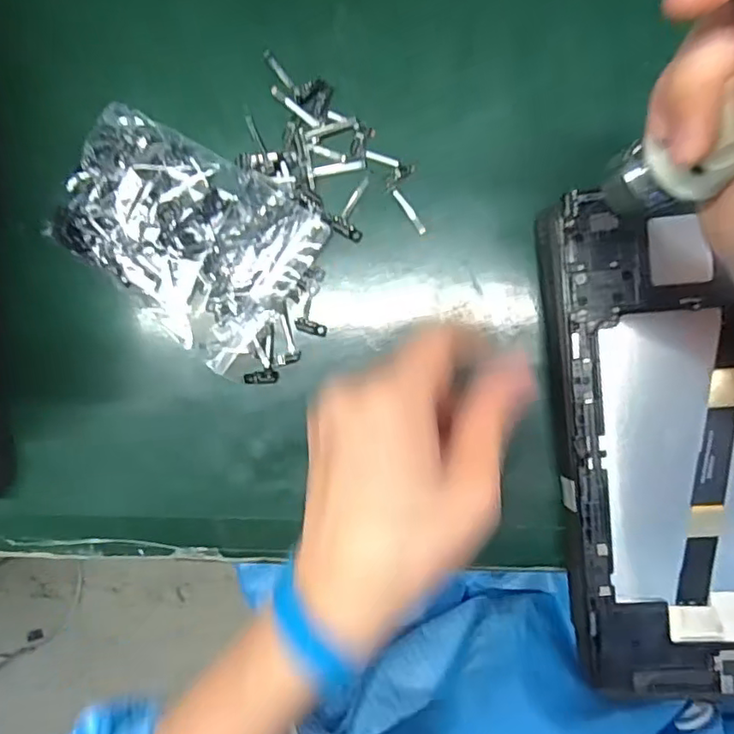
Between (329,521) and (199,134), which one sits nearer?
(329,521)

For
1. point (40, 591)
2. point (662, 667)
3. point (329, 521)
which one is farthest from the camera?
point (40, 591)

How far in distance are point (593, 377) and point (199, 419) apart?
0.209m

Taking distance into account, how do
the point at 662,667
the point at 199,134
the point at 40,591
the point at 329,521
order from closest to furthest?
the point at 329,521, the point at 662,667, the point at 199,134, the point at 40,591

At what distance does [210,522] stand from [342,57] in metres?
0.269

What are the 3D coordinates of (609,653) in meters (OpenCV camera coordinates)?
(0.116, 0.139, 0.299)

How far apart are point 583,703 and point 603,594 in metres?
0.051

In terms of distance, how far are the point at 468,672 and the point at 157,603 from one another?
102.8 cm

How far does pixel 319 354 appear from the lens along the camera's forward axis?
0.334m

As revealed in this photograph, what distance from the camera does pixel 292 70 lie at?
0.329 meters

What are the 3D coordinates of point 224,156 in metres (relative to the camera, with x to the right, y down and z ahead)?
(-0.079, -0.116, 0.326)

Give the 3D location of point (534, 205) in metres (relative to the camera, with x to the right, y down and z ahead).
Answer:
(0.085, -0.083, 0.320)

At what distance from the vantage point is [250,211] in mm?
324

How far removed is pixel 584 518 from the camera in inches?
11.89

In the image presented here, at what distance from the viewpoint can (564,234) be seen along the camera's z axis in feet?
0.990

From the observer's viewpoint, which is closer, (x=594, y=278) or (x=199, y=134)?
(x=594, y=278)

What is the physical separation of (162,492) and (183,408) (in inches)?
2.09

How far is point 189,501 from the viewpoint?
0.341 m

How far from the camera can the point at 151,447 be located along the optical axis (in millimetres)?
342

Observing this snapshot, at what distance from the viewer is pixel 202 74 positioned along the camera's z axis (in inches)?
13.03

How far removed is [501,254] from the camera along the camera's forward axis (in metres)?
0.325

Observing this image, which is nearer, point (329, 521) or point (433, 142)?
point (329, 521)

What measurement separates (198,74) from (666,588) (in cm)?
36.1
